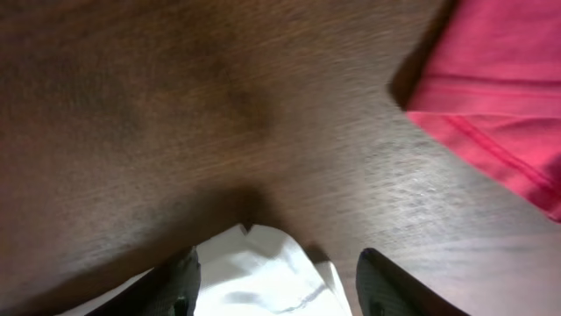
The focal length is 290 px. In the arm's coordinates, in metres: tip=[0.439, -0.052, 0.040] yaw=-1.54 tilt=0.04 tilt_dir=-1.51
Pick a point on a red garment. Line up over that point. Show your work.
Red garment: at (486, 104)
Spot straight below the gripper: (274, 186)
Error right in the picture ~ 0.090 m
Error up in the picture ~ 0.041 m
Picture right, in the arm's axes = (cos(yaw), sin(yaw)) = (cos(-1.54), sin(-1.54)) = (0.031, -1.000)
Picture up, in the arm's axes = (-sin(yaw), cos(yaw)) = (1.000, 0.031)
Move = error right * picture right + error up * picture up = 0.090 * (0.031, -1.000) + 0.041 * (1.000, 0.031) = (0.044, -0.089) m
New position = tip + move = (0.439, -0.052) + (0.044, -0.089) = (0.483, -0.141) m
Length of the move = sqrt(0.044**2 + (-0.089)**2) = 0.099 m
Lined up before moving (within 0.02 m)? 0.099 >= 0.02, so no
